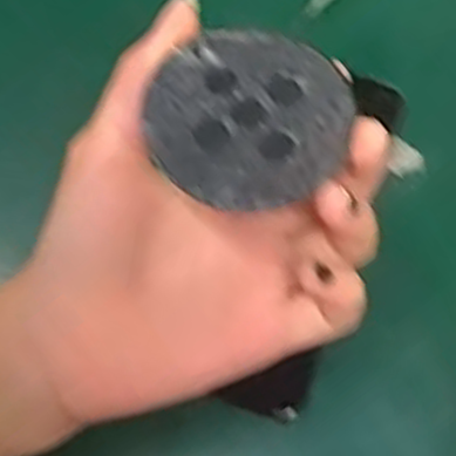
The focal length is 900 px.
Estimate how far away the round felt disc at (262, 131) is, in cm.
26.7
